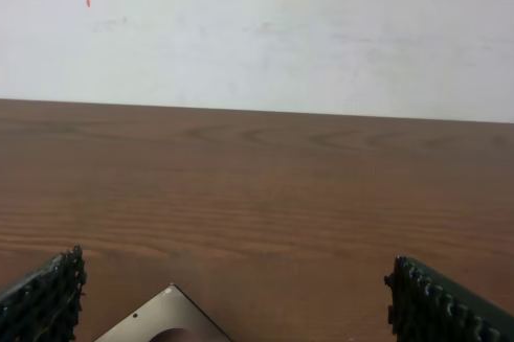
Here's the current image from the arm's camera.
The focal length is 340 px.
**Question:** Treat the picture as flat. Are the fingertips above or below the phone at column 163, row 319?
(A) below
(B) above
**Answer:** (B) above

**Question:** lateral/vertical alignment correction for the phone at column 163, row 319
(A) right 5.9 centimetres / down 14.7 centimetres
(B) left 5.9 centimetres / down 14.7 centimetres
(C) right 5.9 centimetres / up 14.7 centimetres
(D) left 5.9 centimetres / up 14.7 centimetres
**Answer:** (B) left 5.9 centimetres / down 14.7 centimetres

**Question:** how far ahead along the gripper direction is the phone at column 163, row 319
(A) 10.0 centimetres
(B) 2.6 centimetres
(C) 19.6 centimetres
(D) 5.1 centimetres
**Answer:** (A) 10.0 centimetres

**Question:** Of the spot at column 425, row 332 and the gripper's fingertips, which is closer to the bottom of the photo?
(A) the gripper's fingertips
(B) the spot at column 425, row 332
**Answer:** (B) the spot at column 425, row 332

